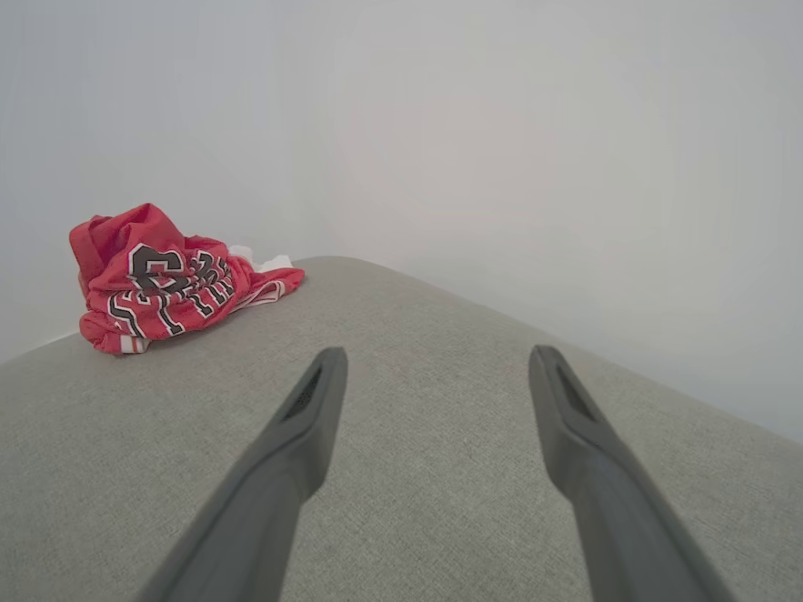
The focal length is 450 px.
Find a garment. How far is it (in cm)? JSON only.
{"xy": [167, 281], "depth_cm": 41.1}
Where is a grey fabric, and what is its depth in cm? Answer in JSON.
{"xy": [62, 461], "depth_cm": 30.4}
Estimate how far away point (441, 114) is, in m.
0.607
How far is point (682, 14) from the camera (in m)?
0.399
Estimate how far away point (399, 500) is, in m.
0.273
